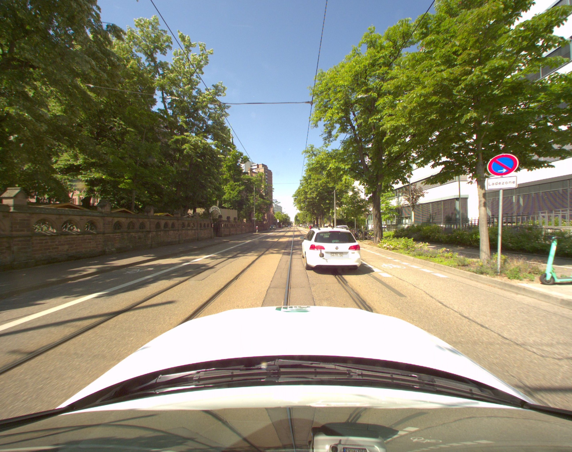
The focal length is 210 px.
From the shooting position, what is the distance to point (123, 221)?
12.4 metres

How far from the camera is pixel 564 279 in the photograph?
5553 millimetres

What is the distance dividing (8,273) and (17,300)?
137 inches

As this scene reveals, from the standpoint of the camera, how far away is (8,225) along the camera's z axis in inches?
289

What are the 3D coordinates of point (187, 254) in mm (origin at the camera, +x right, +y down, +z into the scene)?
(-6303, 1814, 13215)

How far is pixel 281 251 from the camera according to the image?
1295cm

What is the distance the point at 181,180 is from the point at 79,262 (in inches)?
574

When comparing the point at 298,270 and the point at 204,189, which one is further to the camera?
the point at 204,189

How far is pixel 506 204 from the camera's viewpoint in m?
18.5

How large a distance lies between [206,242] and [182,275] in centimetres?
1441

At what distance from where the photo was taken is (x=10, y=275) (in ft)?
22.6

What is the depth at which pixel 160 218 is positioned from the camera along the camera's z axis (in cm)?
1580

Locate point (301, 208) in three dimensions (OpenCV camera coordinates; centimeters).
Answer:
(325, -454, 6164)

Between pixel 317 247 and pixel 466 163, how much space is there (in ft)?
20.9

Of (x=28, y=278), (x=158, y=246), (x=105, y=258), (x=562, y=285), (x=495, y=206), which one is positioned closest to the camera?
(x=562, y=285)

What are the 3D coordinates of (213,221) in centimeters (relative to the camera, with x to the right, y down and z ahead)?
(-918, -45, 2554)

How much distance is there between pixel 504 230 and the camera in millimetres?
11889

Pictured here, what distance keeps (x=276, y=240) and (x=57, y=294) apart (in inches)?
701

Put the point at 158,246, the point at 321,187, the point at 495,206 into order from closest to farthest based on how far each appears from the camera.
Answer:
the point at 158,246 < the point at 495,206 < the point at 321,187

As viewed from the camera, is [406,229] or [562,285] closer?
[562,285]

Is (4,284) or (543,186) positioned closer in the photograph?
(4,284)

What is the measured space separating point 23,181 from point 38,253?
22.0 ft

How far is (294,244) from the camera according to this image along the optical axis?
17344 mm
